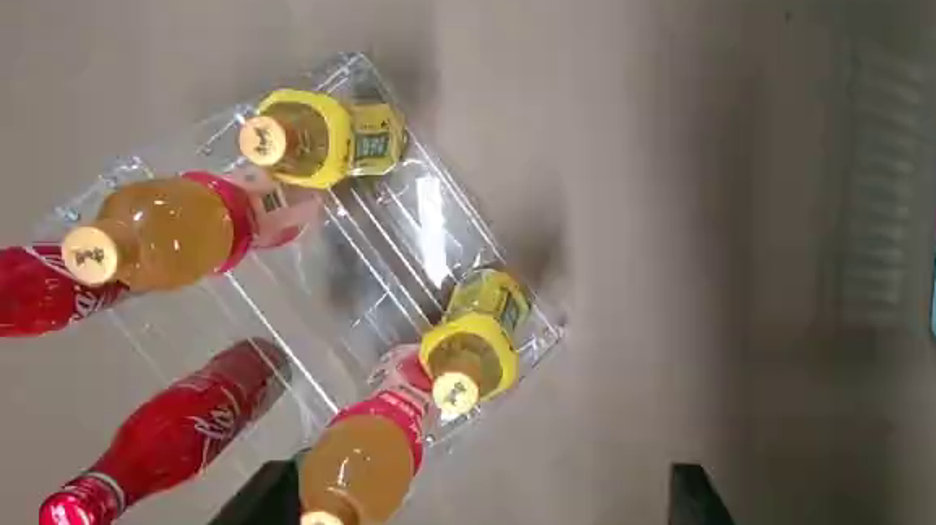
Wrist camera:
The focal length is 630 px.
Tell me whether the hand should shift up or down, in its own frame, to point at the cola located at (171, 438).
down
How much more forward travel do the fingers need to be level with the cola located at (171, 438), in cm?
~17.2 cm
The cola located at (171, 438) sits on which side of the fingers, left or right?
left
